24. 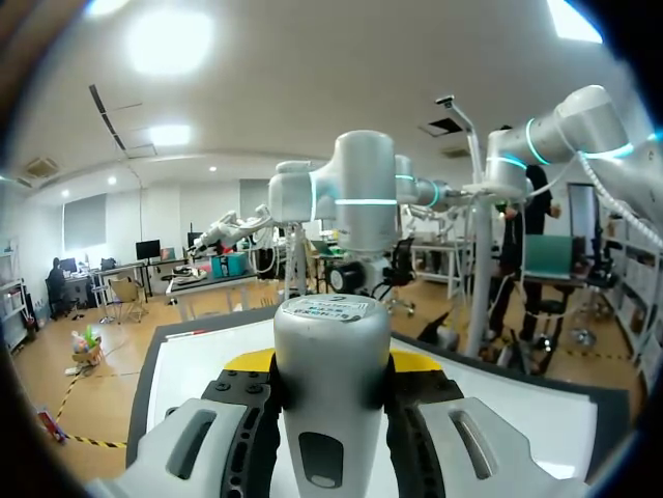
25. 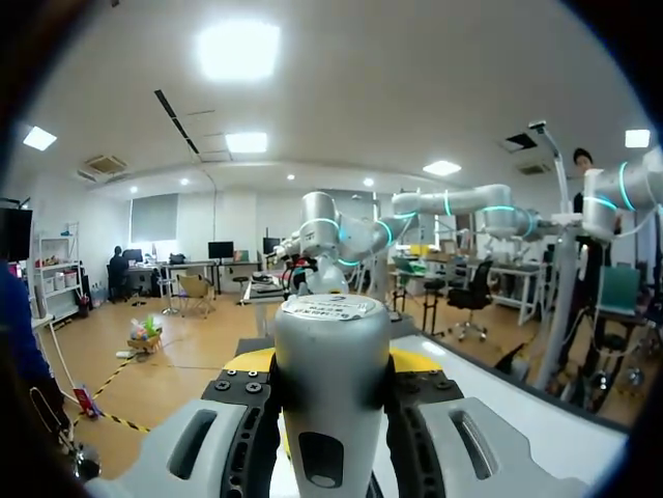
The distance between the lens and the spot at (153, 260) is 13 ft.
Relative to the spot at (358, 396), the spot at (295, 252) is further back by 5 ft.
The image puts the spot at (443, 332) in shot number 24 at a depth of 4 ft.
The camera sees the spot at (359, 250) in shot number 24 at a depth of 1 ft.
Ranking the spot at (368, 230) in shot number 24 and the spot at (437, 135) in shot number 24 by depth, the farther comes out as the spot at (437, 135) in shot number 24.
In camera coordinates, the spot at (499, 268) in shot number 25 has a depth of 9 ft.
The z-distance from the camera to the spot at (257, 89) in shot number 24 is 6 ft.
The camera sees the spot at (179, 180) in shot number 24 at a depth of 12 ft.
